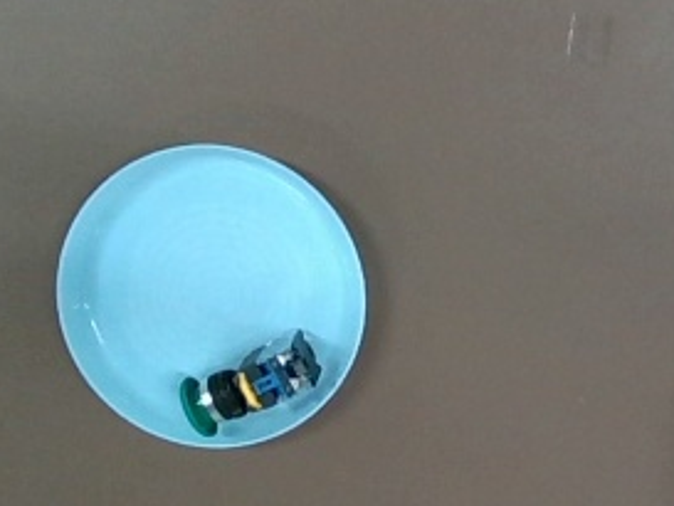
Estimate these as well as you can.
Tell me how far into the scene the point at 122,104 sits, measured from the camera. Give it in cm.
Close to 59.3 cm.

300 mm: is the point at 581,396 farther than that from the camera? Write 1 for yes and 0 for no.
1

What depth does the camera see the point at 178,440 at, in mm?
The point at 178,440 sits about 600 mm away.

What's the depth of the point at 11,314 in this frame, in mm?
It's roughly 624 mm from the lens.

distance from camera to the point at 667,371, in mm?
Estimated at 573 mm.

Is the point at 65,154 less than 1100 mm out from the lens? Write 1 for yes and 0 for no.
1

